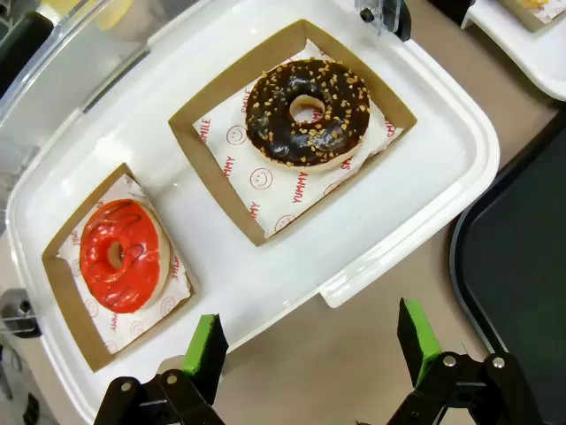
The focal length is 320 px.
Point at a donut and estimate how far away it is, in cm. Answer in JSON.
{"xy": [323, 84], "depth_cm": 21.9}
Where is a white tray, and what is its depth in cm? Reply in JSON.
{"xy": [439, 168], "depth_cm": 21.9}
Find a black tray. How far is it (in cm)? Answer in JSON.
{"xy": [508, 250], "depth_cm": 20.9}
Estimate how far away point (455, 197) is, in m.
0.203
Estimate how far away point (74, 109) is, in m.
0.283
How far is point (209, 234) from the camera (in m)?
0.255
